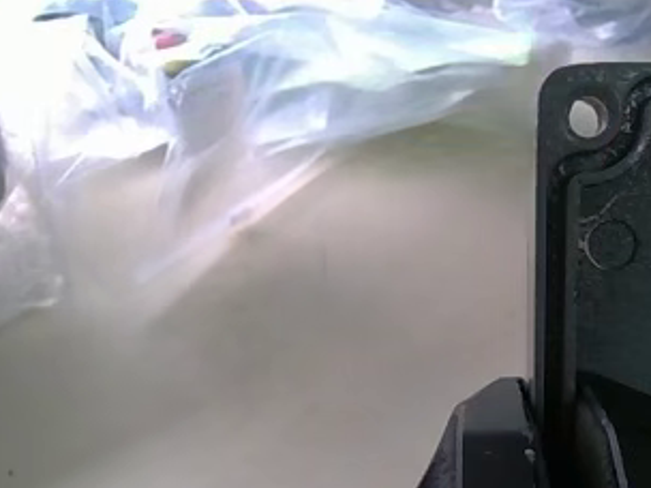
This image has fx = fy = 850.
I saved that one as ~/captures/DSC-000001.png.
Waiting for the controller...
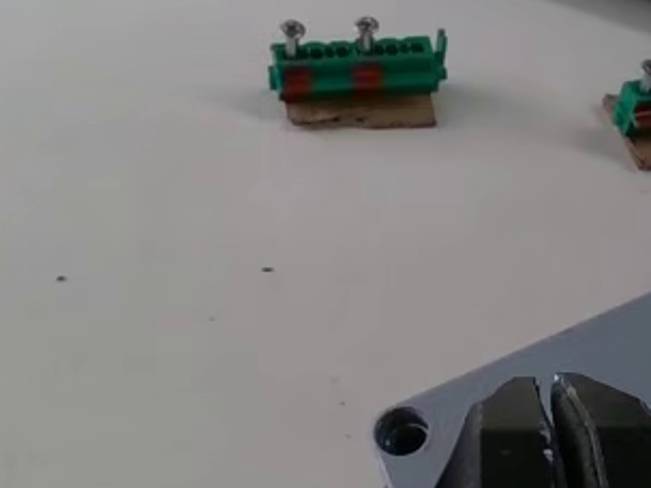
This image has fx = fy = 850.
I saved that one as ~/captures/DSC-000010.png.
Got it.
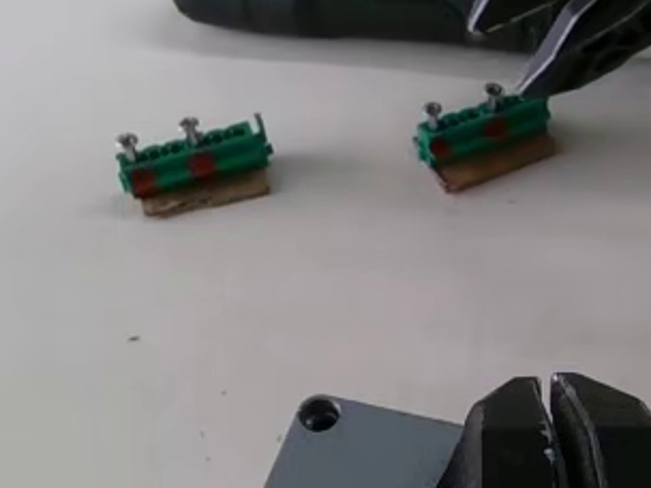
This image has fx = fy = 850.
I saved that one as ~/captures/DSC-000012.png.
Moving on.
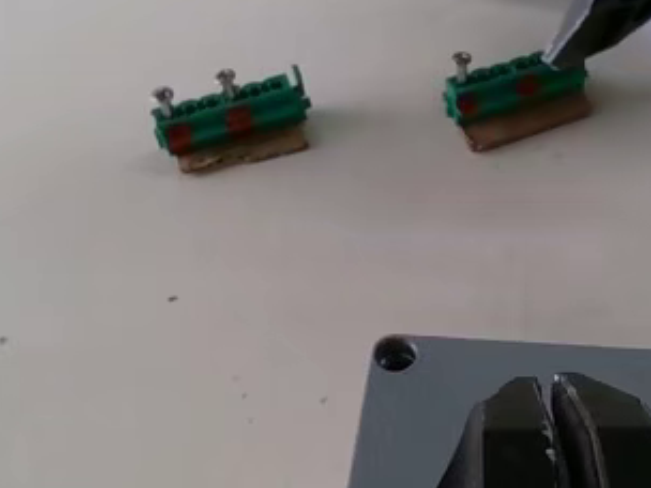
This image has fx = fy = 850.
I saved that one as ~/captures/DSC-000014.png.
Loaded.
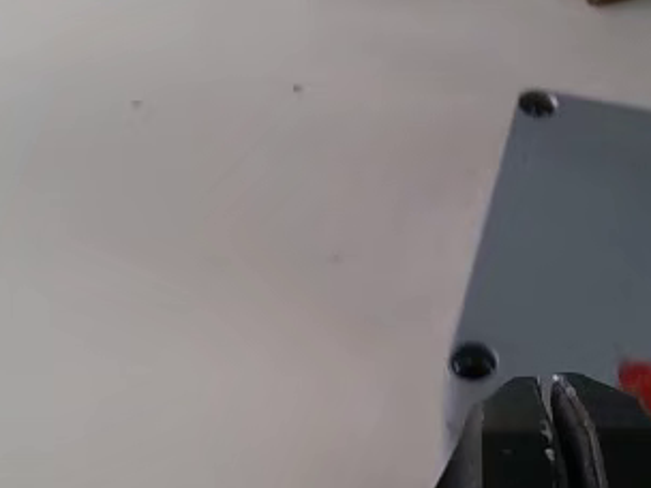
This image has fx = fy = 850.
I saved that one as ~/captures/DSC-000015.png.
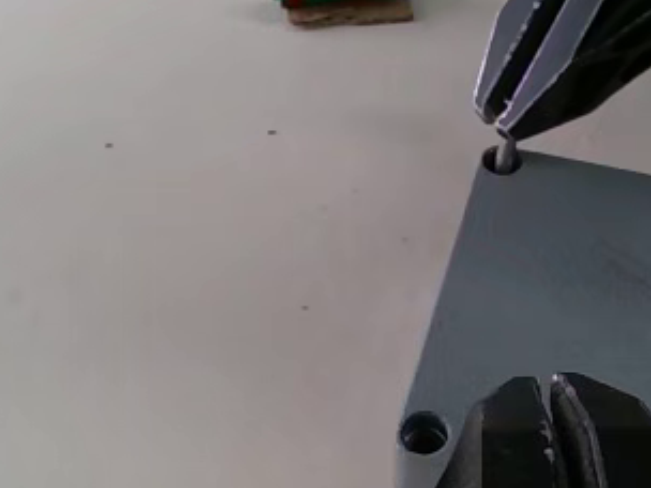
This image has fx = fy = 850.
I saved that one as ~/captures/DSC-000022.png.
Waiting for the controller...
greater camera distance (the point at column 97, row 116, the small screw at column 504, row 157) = The point at column 97, row 116.
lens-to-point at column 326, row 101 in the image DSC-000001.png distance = 37.8 centimeters.
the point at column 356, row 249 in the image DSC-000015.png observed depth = 22.3 centimeters.
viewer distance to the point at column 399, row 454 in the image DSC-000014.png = 13.0 centimeters.
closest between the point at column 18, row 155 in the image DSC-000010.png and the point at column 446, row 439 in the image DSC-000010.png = The point at column 446, row 439 in the image DSC-000010.png.
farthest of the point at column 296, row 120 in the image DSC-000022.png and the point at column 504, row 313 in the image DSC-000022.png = The point at column 296, row 120 in the image DSC-000022.png.
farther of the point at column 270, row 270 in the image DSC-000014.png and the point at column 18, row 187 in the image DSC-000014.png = The point at column 18, row 187 in the image DSC-000014.png.
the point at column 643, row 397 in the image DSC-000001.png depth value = 7.8 centimeters.
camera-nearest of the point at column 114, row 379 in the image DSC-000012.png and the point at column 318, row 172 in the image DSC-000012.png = The point at column 114, row 379 in the image DSC-000012.png.
